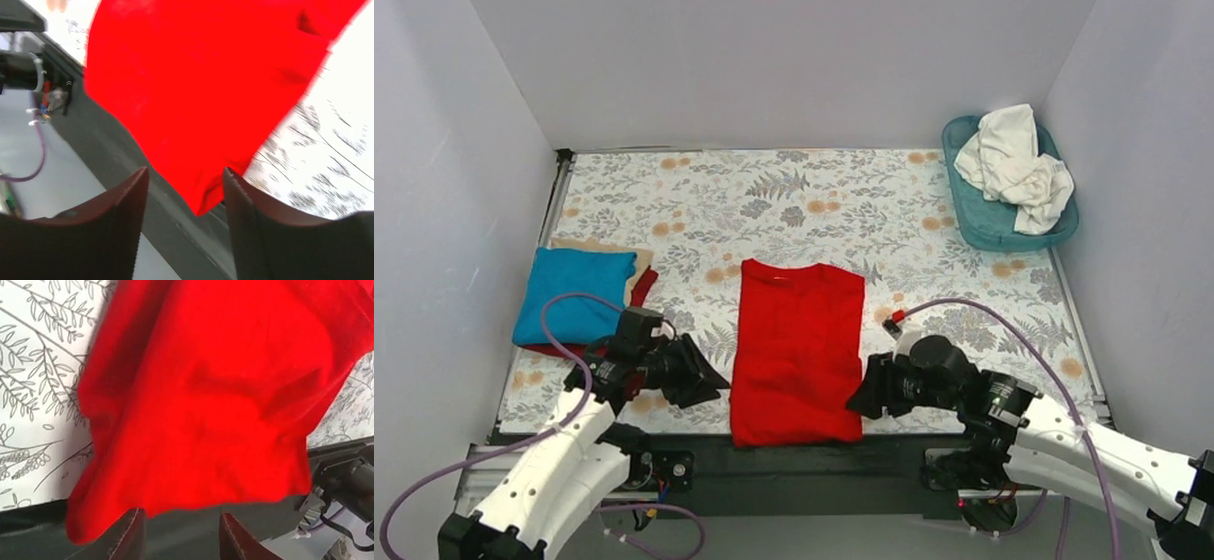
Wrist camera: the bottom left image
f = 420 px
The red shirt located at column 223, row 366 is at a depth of 19.7 cm.
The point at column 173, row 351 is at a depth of 17.5 cm.
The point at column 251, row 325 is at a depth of 19.6 cm.
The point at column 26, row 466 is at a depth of 18.9 cm.
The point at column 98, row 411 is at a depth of 18.1 cm.
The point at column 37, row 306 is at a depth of 15.5 cm.
